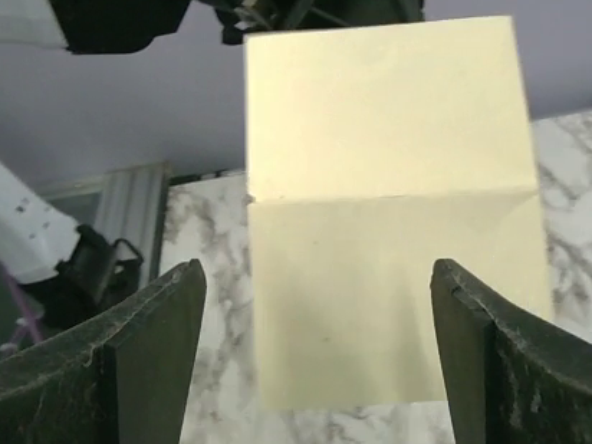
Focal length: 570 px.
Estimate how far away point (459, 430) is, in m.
0.119
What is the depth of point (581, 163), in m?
0.766
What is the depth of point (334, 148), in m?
0.206
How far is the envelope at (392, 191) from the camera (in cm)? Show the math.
Actual size ≈ 14.0 cm
Endpoints: (380, 26), (408, 400)
Apparent size = sqrt((408 - 380)^2 + (400 - 26)^2) = 375 px
Depth = focal length * actual size / apparent size = 570 * 14.0 / 375 = 21.3 cm
